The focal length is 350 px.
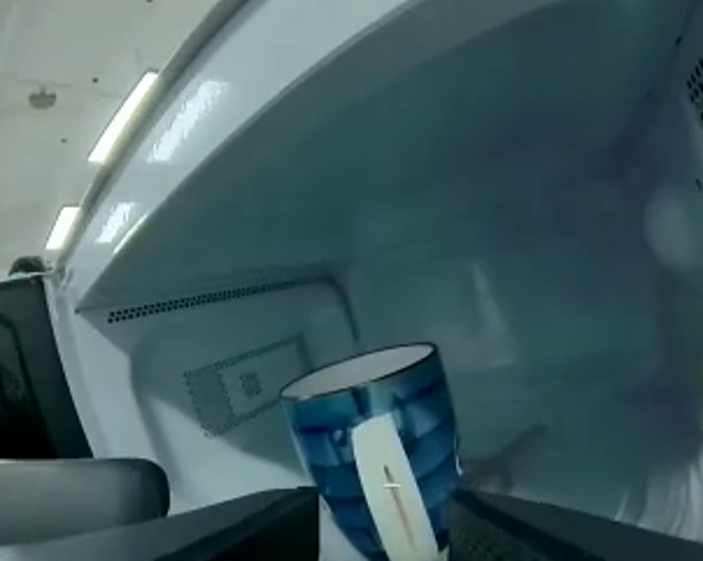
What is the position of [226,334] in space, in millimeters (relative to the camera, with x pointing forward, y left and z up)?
(277, 101, -42)

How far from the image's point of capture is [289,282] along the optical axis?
0.336 metres

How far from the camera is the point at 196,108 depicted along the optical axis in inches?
3.30

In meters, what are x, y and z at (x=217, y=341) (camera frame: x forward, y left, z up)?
(0.268, 0.105, -0.046)

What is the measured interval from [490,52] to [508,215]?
0.238 meters

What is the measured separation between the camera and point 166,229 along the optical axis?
0.120m

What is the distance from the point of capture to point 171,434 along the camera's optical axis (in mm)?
216

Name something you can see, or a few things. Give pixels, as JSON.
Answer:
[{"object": "blue cup", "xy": [380, 452]}]

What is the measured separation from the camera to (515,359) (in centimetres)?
29.4

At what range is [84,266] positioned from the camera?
152 mm

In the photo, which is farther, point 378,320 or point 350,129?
point 378,320

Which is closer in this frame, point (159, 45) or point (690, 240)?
point (690, 240)

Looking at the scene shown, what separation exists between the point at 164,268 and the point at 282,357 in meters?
0.177

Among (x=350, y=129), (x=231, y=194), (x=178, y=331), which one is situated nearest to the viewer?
(x=350, y=129)

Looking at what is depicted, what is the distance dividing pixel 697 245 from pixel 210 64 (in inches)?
6.39

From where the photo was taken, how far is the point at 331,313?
368 mm

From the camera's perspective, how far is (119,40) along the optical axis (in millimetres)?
2353

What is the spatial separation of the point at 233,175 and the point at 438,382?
10.8 centimetres
